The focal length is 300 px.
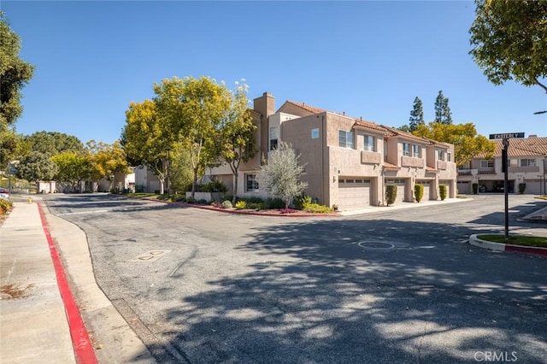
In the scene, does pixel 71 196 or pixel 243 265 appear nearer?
pixel 243 265

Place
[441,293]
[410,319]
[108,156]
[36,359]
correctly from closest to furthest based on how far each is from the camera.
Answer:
1. [36,359]
2. [410,319]
3. [441,293]
4. [108,156]

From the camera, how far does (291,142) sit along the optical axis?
24.6 m

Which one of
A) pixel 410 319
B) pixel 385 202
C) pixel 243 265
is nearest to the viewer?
pixel 410 319

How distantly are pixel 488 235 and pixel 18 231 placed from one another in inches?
750

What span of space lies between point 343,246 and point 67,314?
24.6ft

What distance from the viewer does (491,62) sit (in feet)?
35.5

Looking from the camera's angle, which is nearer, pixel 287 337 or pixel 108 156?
pixel 287 337

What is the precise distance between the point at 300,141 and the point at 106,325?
67.8 feet

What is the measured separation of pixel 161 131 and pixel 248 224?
18617 millimetres

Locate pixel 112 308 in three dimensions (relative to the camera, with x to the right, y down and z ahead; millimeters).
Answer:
(-2833, 2216, 5344)

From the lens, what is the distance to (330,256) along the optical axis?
27.8 ft

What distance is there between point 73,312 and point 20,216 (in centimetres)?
1830

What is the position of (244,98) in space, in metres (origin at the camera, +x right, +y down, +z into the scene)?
(-2.51, -7.10, 25.89)

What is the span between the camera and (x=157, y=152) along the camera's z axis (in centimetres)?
3791

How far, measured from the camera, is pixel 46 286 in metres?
6.33

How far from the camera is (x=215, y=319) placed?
4715mm

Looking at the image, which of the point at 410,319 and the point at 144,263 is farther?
the point at 144,263

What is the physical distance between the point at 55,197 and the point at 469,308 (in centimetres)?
5193

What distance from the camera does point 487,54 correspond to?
1080cm

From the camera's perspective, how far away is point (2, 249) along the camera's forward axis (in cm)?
979

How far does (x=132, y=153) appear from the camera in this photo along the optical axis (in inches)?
1511

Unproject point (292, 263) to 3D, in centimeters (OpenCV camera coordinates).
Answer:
(49, 209, 779)
